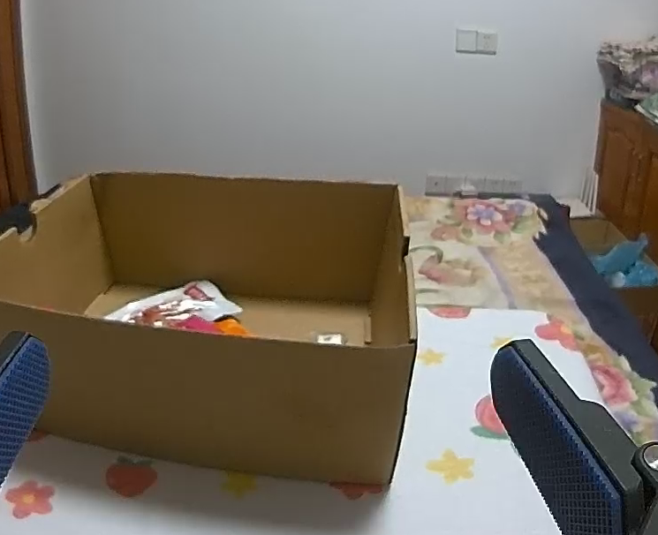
(1) checking depth order, the spot at (64, 71) or the spot at (616, 300) nearer the camera? Use a full sentence.
Solution: Measured from the camera, the closer of the spot at (64, 71) and the spot at (616, 300) is the spot at (616, 300).
(2) Camera-to-spot at (337, 114) range? No need to be exact. Use a full sentence.
Solution: As far as I can tell, the spot at (337, 114) is 2.1 meters from the camera.
(3) What's the depth to the spot at (427, 348)? No need to be exact. Use a full sentence.
Solution: The camera sees the spot at (427, 348) at a depth of 0.5 meters.
(4) How far is the spot at (69, 60) from me, looking through this camera? No need to be exact. Use a full sentence.
Solution: In camera coordinates, the spot at (69, 60) has a depth of 2.1 meters.
(5) Estimate the distance from the camera to the spot at (302, 45). No need to be exact. Use a full sentence.
Solution: The depth of the spot at (302, 45) is 2.0 meters.
(6) How far is the spot at (89, 96) from me, looking through this camera? No need to be exact. Use a full sentence.
Solution: The spot at (89, 96) is at a depth of 2.1 meters.
(7) what's the real distance the spot at (302, 45) to the spot at (337, 114)
No need to be exact. Use a full sentence.
Solution: Taking depth into account, the spot at (302, 45) and the spot at (337, 114) are 0.3 meters apart.
